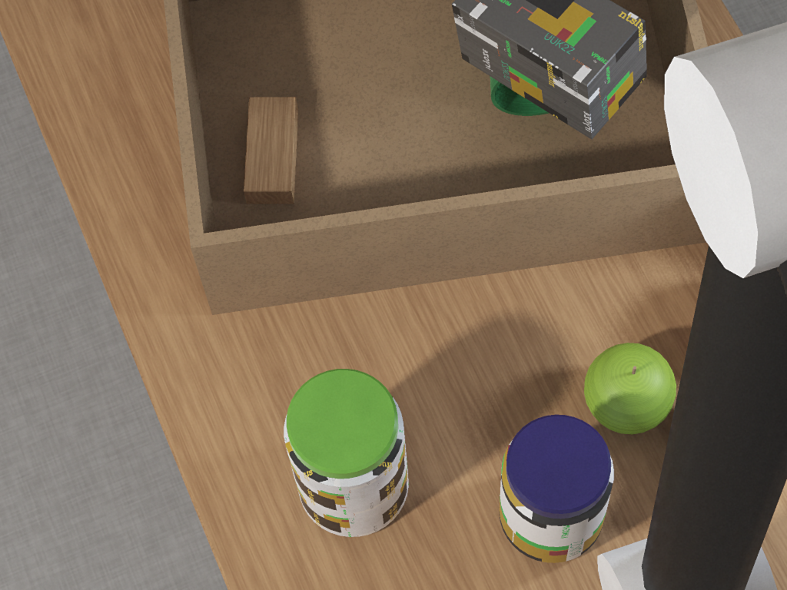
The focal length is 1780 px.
Is the box at [557, 54] less than 3 m away from where the picture was taken? Yes
The block at [270, 150] vs the jar at [555, 488]: is the first one nearer the camera? No
How far off is the spot at pixel [305, 309] from whoever took this picture? [m] Digits only. 1.4
